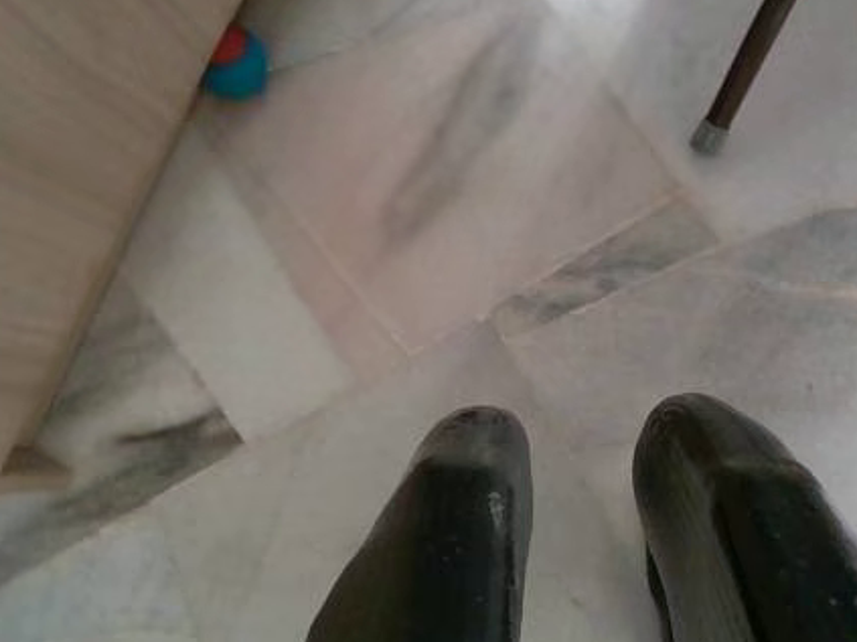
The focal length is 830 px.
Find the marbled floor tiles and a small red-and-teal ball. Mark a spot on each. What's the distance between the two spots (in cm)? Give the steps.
Marbled floor tiles: at (541, 175), depth ≈ 71.6 cm
Small red-and-teal ball: at (234, 59), depth ≈ 70.4 cm
Offset in the image plane ≈ 28.1 cm
Depth offset = 71.6 - 70.4 = 1.2 cm
Straight-line distance = √(offset in the image plane² + depth offset²) = √(28.1² + 1.2²) = 28.1 cm
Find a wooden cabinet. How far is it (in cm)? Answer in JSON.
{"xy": [35, 134], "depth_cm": 51.9}
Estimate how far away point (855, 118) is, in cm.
69.2
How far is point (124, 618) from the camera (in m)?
0.712
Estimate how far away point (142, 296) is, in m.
0.739
